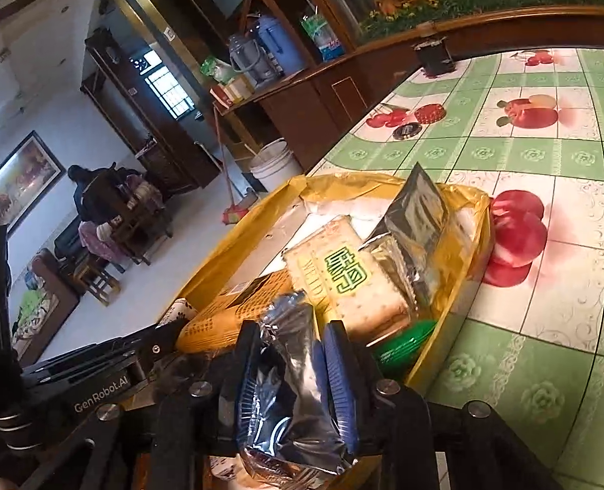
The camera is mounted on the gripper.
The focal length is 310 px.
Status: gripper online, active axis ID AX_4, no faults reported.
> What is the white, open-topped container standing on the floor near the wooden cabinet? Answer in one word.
Bucket
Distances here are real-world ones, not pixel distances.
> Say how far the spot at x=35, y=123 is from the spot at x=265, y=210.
approximately 521.1 centimeters
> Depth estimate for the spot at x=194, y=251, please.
approximately 242.1 centimeters
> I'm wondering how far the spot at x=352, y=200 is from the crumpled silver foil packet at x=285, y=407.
approximately 18.9 centimeters
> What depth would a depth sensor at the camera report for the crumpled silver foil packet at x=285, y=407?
approximately 8.8 centimeters
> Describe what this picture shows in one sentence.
A robotic gripper holds a shiny silver packet over a yellow-edged box of packaged snacks, beside a table with a fruit-patterned cloth in a tiled room.
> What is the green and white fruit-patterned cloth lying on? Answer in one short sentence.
The cloth is lying on the table.
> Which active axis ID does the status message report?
AX_4
